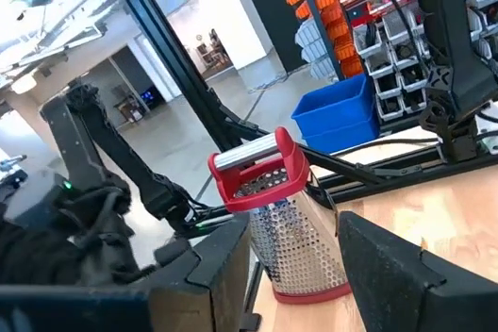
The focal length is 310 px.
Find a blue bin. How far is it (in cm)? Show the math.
Location: (334, 107)
Endpoints: (296, 121), (372, 94)
Apparent size = √((372 − 296)² + (121 − 94)²) = 81 px
Actual size ≈ 55.8 cm
Distance from the camera = focal length × actual size / apparent size = 310 × 55.8 / 81 = 213.6 cm
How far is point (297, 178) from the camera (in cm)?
35.8
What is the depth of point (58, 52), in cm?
479.4
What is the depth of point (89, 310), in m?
0.04
